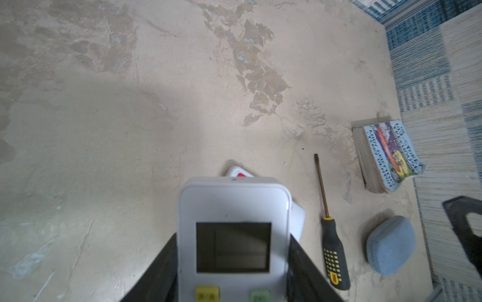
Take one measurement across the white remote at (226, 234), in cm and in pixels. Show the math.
Physical size ≈ 5.4 cm
Edge pixels: (177, 234), (290, 234)
Size in the image = 290 - 177 = 113 px
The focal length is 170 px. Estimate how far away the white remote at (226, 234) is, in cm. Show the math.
Depth = focal length * physical size / size in the image = 170 * 5.4 / 113 = 8.1 cm
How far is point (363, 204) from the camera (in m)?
0.341
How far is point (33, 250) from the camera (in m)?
0.133
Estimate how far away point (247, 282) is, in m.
0.081
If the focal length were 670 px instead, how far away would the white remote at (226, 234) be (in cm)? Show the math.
Depth = focal length * physical size / size in the image = 670 * 5.4 / 113 = 32.0 cm
